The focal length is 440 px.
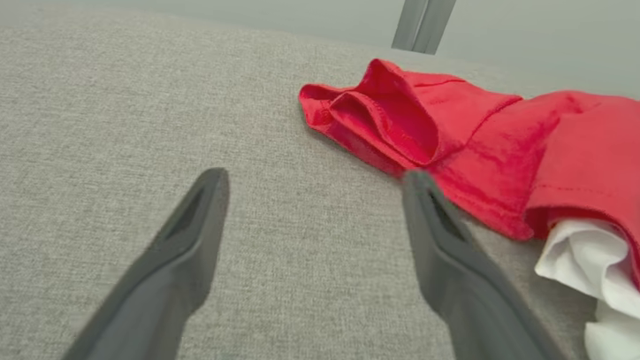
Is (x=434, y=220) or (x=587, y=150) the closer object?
(x=434, y=220)

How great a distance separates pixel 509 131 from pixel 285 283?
0.148 meters

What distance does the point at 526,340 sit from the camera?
65 mm

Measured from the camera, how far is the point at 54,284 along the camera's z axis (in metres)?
0.155

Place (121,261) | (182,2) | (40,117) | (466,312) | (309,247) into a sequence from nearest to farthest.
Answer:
(466,312), (121,261), (309,247), (40,117), (182,2)

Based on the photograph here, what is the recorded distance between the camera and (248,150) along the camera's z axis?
225mm

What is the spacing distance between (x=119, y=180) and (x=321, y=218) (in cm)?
9.5

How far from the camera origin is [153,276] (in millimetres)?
74

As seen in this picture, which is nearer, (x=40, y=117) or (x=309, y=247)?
(x=309, y=247)

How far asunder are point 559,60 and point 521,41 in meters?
0.078

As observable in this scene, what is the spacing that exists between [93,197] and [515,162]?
8.16 inches

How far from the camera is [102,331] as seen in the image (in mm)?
65

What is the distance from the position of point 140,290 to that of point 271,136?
0.565 ft

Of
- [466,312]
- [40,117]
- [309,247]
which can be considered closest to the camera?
[466,312]

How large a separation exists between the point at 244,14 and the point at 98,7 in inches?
13.06

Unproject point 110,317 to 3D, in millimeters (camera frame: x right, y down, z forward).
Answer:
(-33, 21, 66)

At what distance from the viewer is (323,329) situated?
6.40 inches

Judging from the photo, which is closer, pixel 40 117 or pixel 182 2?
pixel 40 117

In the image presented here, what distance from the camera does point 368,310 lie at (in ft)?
0.563

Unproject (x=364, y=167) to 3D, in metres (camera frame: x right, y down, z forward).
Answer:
(0.024, -0.007, 0.232)

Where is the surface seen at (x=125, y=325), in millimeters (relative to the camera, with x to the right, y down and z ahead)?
(-30, 23, 66)

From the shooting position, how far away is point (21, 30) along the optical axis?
288 mm

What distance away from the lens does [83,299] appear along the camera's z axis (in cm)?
15.3
